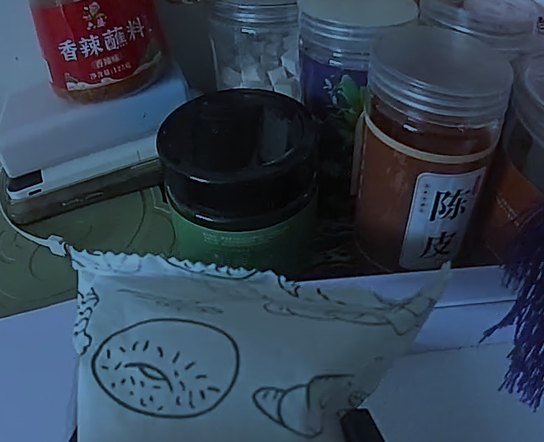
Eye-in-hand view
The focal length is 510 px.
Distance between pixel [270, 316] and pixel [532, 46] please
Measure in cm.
20.3 centimetres.

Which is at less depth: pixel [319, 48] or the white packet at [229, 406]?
The white packet at [229, 406].

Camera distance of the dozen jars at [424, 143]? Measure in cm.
19.1 centimetres.

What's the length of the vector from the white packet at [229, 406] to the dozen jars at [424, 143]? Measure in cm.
14.2 centimetres.

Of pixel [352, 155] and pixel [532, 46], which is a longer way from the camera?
Pixel [352, 155].

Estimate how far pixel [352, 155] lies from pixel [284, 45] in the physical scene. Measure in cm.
7.0 centimetres.

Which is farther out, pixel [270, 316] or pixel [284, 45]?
Pixel [284, 45].

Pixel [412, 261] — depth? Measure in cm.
23.4 centimetres.

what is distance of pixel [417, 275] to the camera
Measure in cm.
19.1 centimetres.

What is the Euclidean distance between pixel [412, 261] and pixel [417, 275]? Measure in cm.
4.4 centimetres.

